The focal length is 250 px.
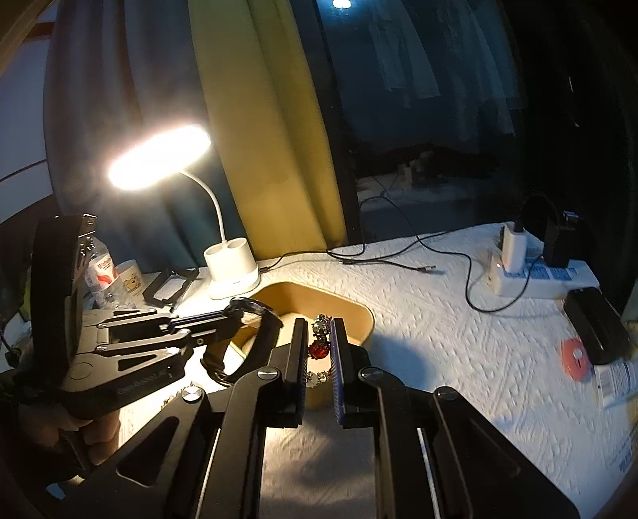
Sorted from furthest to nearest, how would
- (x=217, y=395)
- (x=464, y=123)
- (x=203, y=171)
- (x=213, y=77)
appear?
(x=203, y=171)
(x=464, y=123)
(x=213, y=77)
(x=217, y=395)

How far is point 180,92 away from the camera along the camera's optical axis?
36.0 centimetres

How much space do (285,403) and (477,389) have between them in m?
0.20

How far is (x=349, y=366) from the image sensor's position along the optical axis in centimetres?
8.5

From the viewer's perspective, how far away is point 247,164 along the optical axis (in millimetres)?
418

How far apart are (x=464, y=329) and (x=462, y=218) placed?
12.40 inches

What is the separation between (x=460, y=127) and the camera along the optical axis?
37.0cm

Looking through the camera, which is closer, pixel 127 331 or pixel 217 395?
pixel 217 395

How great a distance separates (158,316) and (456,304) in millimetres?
330

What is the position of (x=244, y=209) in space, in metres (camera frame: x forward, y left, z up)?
(0.481, 0.151, 0.111)

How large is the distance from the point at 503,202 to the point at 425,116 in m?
0.27

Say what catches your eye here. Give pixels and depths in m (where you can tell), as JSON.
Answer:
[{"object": "table", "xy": [459, 359], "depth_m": 0.208}, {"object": "black case", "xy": [598, 325]}, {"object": "bead bracelet", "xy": [319, 347]}]

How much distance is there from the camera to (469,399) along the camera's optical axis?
0.17 m

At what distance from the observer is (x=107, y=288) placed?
30.5cm

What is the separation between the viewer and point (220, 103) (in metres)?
0.35

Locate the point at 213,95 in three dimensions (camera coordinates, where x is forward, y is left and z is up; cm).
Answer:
(34.9, 19.4, 31.6)

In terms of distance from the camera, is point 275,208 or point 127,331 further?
point 275,208

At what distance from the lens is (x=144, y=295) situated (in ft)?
1.45
